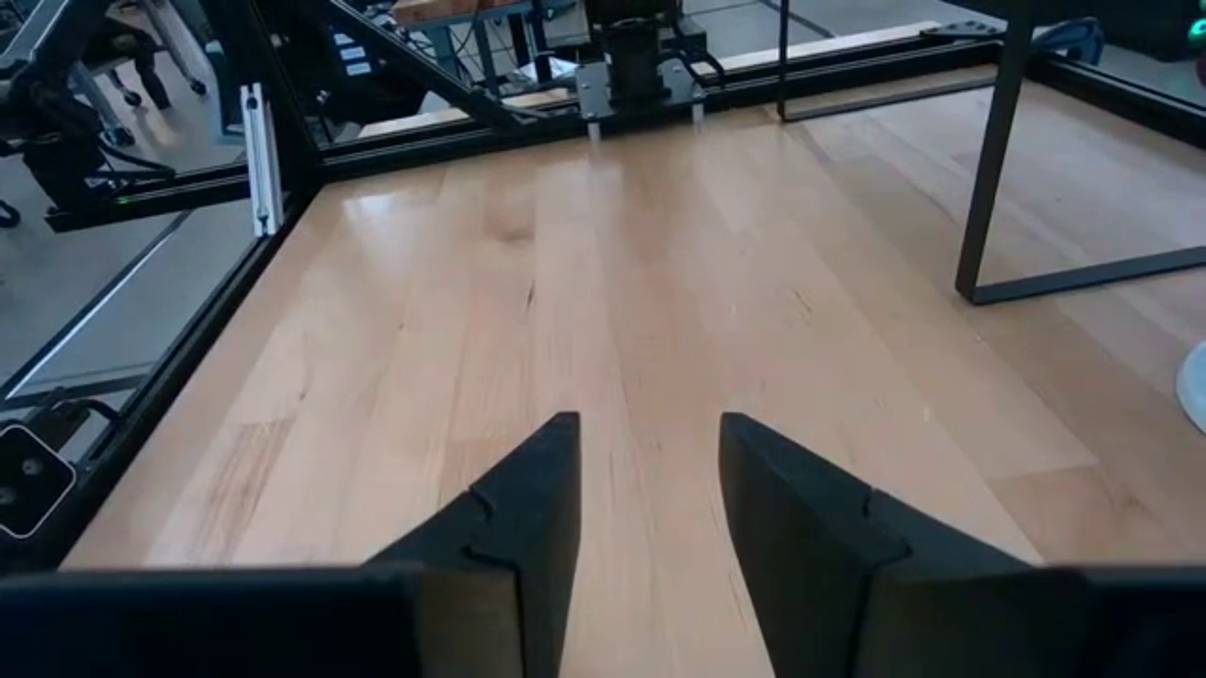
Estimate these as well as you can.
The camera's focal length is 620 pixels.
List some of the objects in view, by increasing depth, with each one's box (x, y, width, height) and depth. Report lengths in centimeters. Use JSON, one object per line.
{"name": "black metal frame stand", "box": [955, 9, 251, 296], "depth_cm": 26.5}
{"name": "wooden workbench", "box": [68, 87, 1138, 591], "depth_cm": 40.7}

